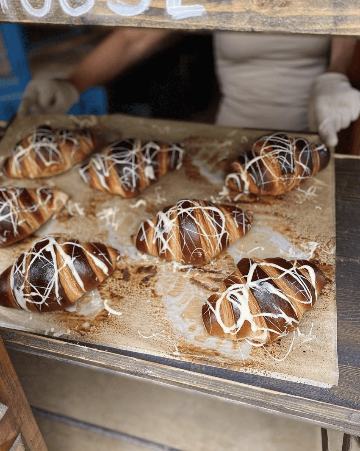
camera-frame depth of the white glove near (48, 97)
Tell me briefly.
105.2cm or so.
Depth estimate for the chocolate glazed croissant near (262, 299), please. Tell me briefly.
Looks like 72.6cm.
